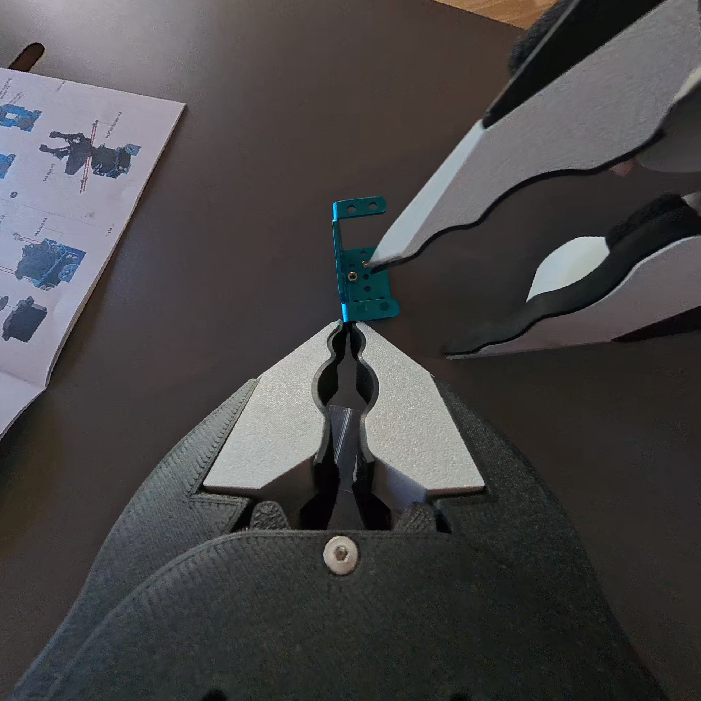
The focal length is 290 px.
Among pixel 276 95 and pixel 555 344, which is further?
pixel 276 95

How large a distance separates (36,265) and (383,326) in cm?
23.0

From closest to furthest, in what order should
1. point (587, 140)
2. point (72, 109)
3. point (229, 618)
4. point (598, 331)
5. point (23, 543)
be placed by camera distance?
1. point (229, 618)
2. point (587, 140)
3. point (598, 331)
4. point (23, 543)
5. point (72, 109)

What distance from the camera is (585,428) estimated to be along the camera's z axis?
143mm

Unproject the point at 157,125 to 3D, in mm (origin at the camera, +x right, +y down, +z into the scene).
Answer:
(-136, -158, 207)

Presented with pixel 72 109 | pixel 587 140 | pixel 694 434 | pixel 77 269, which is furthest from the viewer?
pixel 72 109

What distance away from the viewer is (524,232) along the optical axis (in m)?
0.166

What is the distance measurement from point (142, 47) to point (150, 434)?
0.286m

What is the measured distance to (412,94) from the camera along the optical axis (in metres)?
0.190

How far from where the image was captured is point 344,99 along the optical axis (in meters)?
0.195

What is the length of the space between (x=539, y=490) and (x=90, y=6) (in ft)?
1.424

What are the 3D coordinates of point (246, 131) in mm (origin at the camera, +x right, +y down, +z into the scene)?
(-70, -148, 198)

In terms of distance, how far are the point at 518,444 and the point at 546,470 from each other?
0.054 ft

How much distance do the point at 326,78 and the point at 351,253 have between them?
0.138 metres

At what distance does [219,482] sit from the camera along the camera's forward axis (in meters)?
0.066

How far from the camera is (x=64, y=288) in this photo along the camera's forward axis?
7.37 inches

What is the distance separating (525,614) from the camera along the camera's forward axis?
44mm

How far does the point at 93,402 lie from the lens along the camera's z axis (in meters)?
0.172

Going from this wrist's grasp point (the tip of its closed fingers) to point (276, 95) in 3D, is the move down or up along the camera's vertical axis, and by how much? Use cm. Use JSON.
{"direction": "up", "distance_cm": 16.0}

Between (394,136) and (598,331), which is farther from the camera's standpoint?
(394,136)

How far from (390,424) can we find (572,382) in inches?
4.80

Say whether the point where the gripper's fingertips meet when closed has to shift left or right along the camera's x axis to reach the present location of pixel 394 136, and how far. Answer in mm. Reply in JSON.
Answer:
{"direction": "right", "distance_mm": 28}

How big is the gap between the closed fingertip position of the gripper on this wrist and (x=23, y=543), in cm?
21.4

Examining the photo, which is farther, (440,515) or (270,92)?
(270,92)

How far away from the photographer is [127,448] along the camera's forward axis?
0.539 feet

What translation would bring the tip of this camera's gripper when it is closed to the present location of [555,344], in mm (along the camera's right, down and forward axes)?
(82, 12, -36)

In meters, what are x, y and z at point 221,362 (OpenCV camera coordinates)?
(-0.074, 0.007, 0.169)
